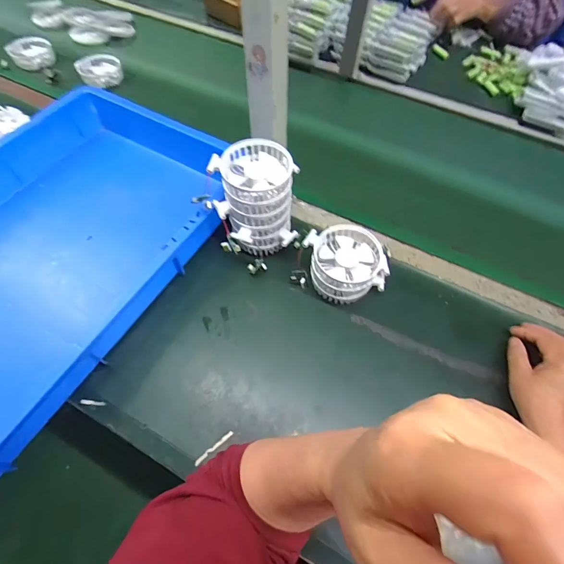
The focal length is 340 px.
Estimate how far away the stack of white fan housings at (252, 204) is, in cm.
48.8
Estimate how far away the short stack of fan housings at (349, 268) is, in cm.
47.8
